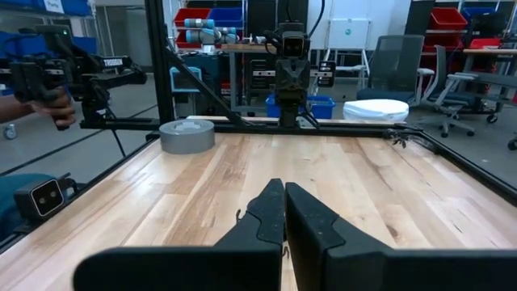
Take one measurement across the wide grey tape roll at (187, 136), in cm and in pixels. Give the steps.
Real size ≈ 12.6 cm
Edges: (161, 137), (214, 137)
Size in the image = 214 - 161 = 53 px
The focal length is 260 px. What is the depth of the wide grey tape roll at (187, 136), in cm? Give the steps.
Depth = focal length * real size / size in the image = 260 * 12.6 / 53 = 61.8 cm
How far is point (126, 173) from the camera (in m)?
0.524
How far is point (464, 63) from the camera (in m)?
3.618
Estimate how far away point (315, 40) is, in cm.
479.1
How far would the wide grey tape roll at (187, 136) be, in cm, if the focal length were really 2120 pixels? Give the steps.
Depth = focal length * real size / size in the image = 2120 * 12.6 / 53 = 504.0 cm
